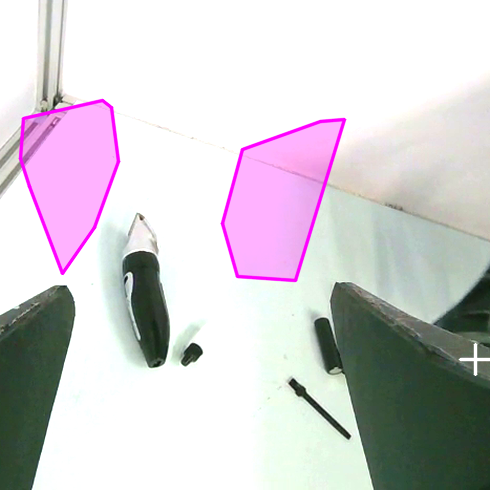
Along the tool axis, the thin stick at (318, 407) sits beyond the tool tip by 8.6 centimetres.
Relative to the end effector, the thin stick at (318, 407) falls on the right.
